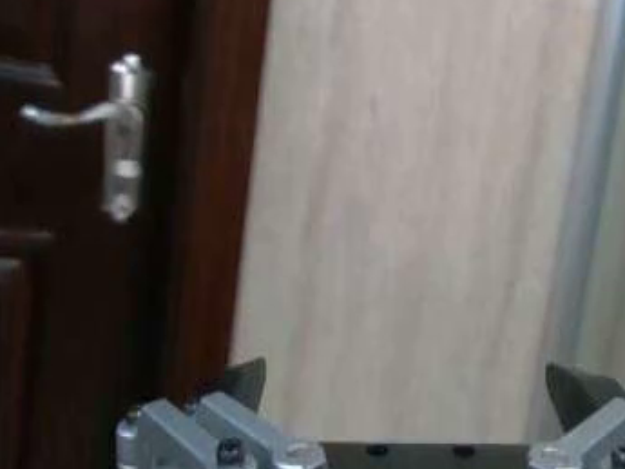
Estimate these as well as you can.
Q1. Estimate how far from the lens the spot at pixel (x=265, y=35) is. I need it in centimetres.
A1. 64.4 cm

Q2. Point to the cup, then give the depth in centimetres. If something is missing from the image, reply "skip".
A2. skip

